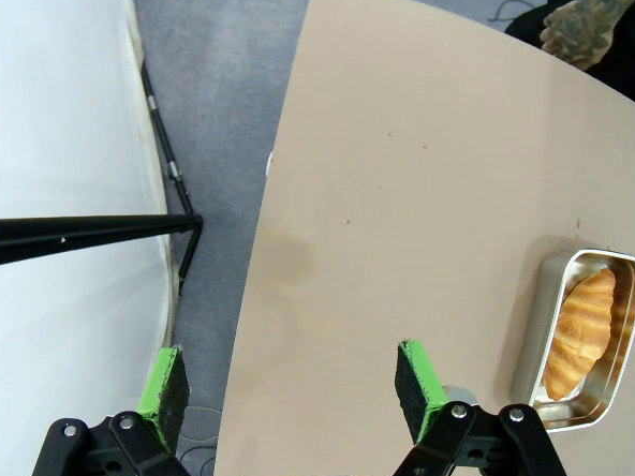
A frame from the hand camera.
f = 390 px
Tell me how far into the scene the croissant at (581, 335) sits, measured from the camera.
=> 31.4 centimetres
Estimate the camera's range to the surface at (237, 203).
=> 132.3 centimetres
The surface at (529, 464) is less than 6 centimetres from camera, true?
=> Nope
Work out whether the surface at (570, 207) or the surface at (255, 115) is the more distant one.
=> The surface at (255, 115)
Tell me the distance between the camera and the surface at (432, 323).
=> 35.1 centimetres
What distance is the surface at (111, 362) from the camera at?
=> 91.1 centimetres
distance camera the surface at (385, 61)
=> 33.5 centimetres
